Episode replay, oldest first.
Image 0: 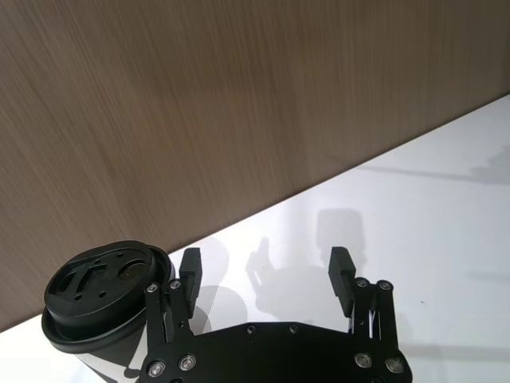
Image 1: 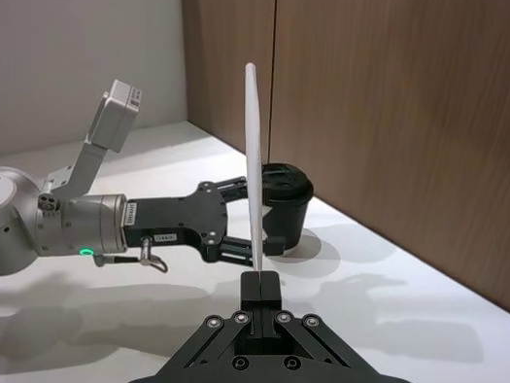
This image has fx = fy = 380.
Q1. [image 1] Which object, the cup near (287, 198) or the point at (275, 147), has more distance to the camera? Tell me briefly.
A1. the point at (275, 147)

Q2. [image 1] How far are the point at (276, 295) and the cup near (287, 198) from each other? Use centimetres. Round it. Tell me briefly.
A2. Straight line: 32 centimeters.

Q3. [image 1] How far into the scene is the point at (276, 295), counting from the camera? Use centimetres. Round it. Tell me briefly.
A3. Maybe 15 centimeters.

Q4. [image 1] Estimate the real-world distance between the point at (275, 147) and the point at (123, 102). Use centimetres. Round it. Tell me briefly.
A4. It's about 49 centimeters.

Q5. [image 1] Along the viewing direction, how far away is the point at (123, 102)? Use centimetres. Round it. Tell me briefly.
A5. It's 27 centimeters away.

